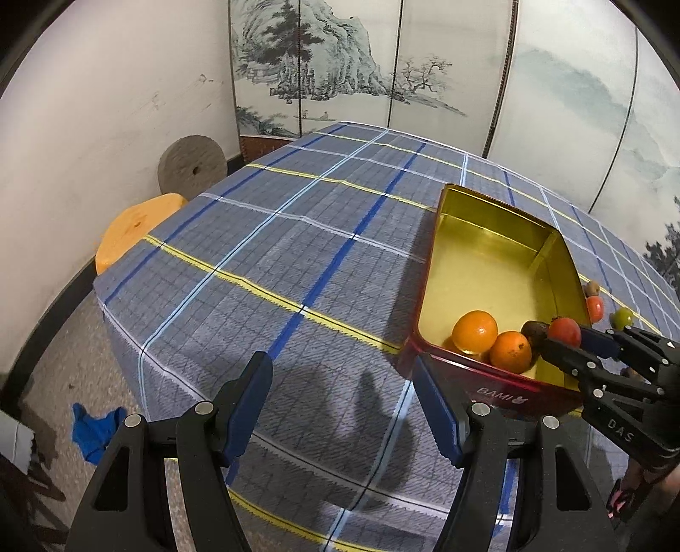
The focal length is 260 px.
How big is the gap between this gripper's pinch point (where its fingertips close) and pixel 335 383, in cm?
5.8

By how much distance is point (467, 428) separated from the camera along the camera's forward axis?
64mm

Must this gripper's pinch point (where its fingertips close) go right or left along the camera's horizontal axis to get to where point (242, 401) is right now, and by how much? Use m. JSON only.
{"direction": "left", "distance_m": 0.032}

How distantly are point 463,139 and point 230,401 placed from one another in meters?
1.061

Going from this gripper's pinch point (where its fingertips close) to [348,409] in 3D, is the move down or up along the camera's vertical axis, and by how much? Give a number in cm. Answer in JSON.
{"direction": "down", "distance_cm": 4.8}

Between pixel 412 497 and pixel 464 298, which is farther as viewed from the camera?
pixel 464 298

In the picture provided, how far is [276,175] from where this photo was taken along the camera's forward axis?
37.6 centimetres

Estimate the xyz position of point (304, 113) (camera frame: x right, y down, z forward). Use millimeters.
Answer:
(-192, -923, 1158)

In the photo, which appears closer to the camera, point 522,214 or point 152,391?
point 152,391

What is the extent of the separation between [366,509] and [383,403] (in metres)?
0.077

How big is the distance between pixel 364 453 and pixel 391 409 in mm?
37

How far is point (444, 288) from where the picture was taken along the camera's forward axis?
0.782ft

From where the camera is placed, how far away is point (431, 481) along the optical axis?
4.97 inches

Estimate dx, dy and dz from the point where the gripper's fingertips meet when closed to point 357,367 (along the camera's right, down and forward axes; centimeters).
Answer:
(1.3, 2.5, 5.5)

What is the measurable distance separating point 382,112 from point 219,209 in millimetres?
1039

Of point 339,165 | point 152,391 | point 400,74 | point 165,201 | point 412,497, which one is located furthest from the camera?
point 400,74

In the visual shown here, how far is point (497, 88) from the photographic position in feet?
1.855

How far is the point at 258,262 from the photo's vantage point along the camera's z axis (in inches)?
9.83

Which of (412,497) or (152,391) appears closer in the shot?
(412,497)

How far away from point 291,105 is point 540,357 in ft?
4.893

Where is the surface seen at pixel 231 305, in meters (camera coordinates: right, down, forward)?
(-0.095, 0.016, 0.215)

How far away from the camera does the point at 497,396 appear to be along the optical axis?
15.2 centimetres

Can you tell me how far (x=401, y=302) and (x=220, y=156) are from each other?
5.212 ft

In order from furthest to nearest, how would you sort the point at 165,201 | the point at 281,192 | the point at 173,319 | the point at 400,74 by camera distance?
the point at 400,74, the point at 165,201, the point at 281,192, the point at 173,319

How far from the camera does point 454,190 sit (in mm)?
286

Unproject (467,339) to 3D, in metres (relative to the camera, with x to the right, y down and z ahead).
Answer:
(0.095, 0.039, 0.176)

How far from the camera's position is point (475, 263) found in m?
0.264
